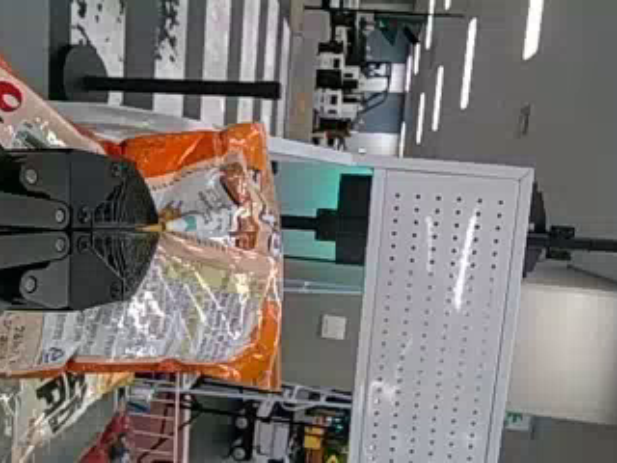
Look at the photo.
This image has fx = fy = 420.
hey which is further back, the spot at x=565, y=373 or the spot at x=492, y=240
the spot at x=565, y=373
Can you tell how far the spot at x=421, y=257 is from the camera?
about 21.1 in
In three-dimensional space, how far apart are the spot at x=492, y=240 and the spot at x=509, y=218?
about 1.3 in
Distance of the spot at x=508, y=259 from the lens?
about 20.9 in
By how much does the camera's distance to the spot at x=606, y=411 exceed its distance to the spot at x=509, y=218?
about 64.5 in
